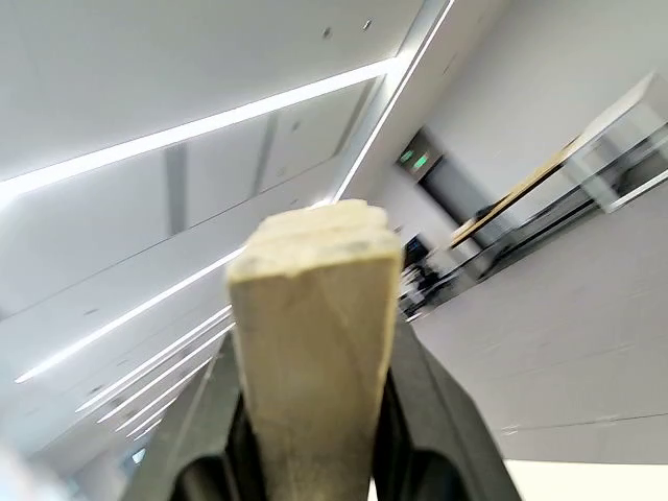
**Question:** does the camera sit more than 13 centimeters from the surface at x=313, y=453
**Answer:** No

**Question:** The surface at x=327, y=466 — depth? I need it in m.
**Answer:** 0.064 meters

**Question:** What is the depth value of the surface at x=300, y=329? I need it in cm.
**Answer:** 5.5 centimeters

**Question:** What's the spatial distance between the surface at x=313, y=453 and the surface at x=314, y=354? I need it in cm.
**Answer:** 2.2 centimeters

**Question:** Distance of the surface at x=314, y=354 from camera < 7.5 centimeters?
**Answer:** Yes

